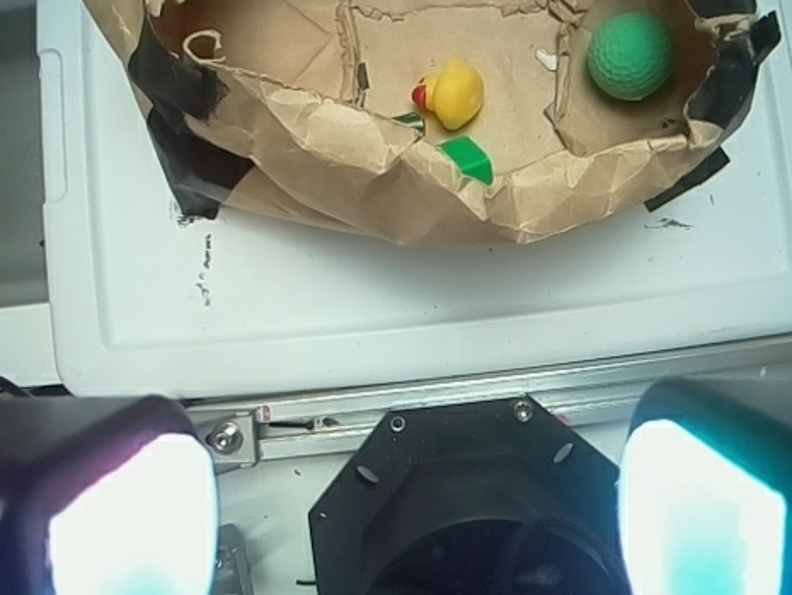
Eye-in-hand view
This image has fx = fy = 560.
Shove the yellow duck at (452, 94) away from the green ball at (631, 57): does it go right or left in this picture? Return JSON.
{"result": "left"}
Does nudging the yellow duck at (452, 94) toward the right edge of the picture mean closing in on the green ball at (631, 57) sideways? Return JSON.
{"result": "yes"}
